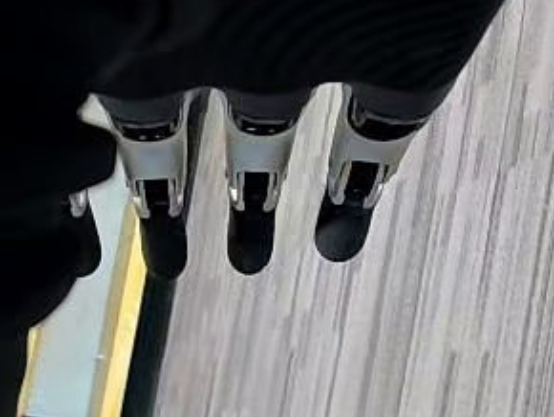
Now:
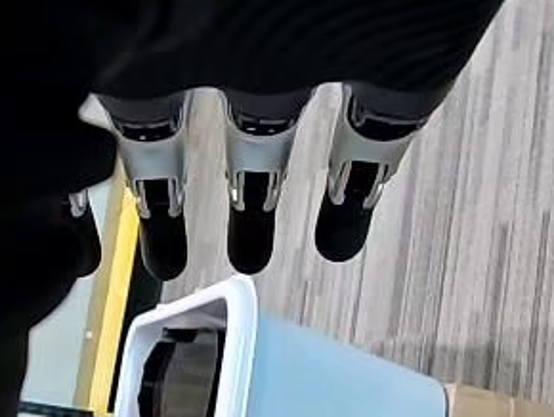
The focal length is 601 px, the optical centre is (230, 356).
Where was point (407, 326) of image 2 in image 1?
out of view
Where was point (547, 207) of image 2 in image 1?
[487, 347]
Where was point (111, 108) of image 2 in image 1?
on the gripper
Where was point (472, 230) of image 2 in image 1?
[427, 348]
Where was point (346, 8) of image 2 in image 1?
on the gripper
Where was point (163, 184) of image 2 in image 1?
on the gripper
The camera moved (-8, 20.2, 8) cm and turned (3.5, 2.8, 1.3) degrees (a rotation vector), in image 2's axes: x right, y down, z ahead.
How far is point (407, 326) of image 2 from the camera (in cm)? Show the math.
In image 1: out of view, so can't triangulate
Estimated depth ≈ 87.4 cm
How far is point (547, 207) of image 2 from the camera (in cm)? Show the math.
In image 1: (487, 347)
Lens distortion: small
Corrected for the turn = (487, 347) rotated by (-3.5, -2.8, -1.3) degrees = (453, 378)
Parallax in y = 378 − 207 = 171 px
Pixels from centre = 378 − 356 = 22 px
Depth = (focal length × move down − pixels from centre × move ahead) / parallax = (601 × 20.2 − 22 × 8) / 171 = (12140.2 − 176) / 171 = 11964.2 / 171 = 70.0 cm
